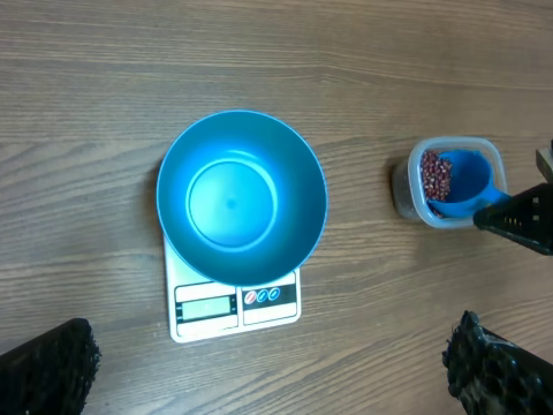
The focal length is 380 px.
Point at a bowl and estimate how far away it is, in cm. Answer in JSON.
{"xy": [241, 186], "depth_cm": 42.0}
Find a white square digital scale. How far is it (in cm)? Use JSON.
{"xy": [216, 310], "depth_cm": 41.3}
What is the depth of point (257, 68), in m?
0.483
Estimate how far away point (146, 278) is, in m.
0.405
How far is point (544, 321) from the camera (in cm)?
62.7
